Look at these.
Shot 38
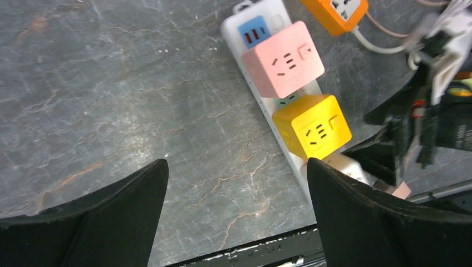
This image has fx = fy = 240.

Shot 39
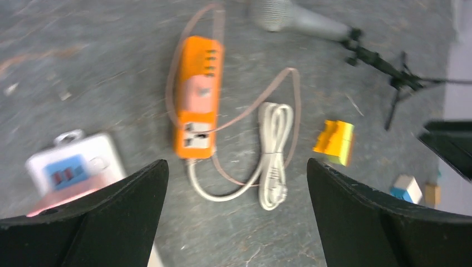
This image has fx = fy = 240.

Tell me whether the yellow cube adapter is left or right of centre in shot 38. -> Right
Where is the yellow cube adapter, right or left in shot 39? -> Right
